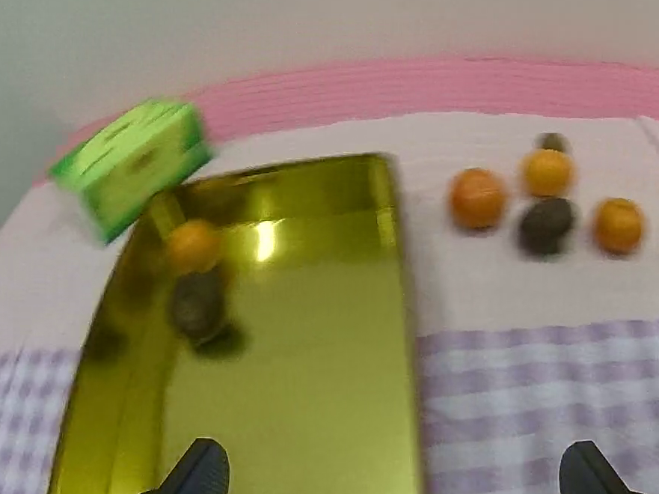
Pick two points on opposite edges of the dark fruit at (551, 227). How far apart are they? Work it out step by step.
Physical size: about 3.1 cm
Opposite edges: (523, 215), (569, 235)
Apparent size = sqrt((569 - 523)^2 + (235 - 215)^2) = 50 px
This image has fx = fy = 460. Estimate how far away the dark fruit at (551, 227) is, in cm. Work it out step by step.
Distance from the camera = focal length * physical size / apparent size = 460 * 3.1 / 50 = 28.5 cm
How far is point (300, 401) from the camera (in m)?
0.236
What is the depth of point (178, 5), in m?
0.410
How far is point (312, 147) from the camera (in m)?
0.383
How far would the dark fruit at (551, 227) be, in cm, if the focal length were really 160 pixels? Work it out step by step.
Distance from the camera = focal length * physical size / apparent size = 160 * 3.1 / 50 = 9.9 cm
